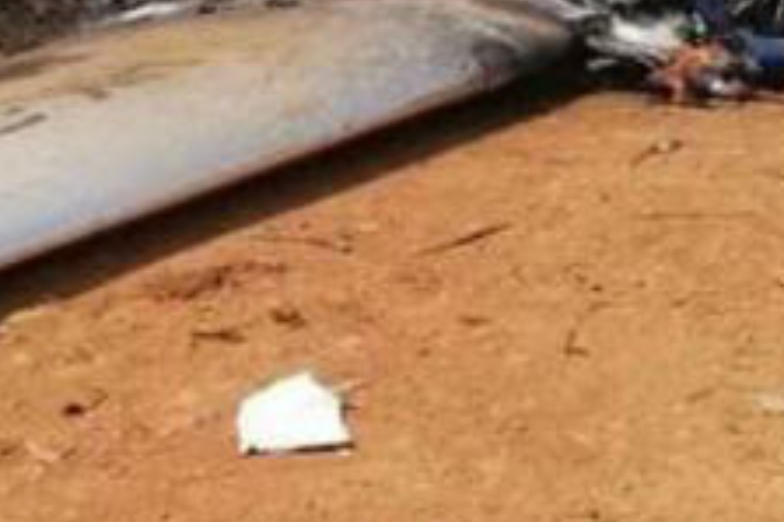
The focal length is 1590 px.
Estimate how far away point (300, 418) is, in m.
4.363
